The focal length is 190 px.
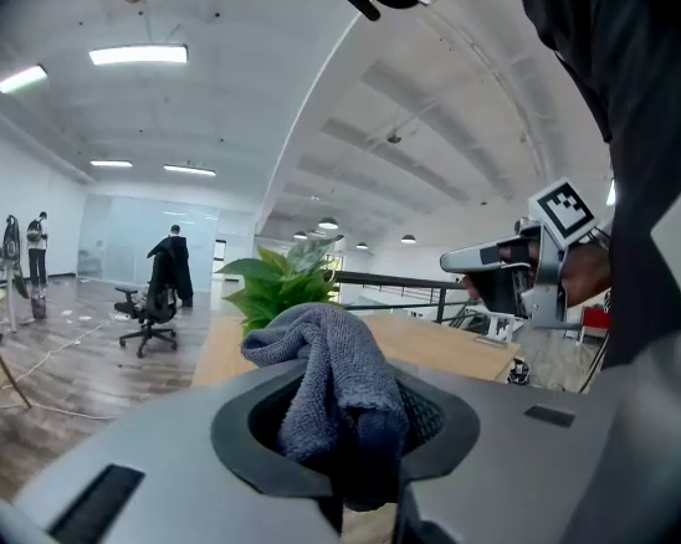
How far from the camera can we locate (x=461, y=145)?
267.5cm

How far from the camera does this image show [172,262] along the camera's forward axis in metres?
1.389

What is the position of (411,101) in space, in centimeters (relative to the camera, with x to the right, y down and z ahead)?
(102.1, -244.4, 200.8)

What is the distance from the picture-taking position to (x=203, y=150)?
11.113ft

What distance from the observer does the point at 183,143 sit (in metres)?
3.004

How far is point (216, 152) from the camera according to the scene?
3529 mm

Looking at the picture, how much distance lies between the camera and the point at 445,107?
2008 mm

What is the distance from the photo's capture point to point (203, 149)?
3.357 meters

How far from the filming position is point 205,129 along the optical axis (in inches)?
109.42

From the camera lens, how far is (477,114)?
1.936 metres

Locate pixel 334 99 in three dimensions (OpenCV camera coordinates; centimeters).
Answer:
(-3.9, -115.3, 98.4)

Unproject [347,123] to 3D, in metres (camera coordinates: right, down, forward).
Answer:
(0.120, -2.675, 2.833)
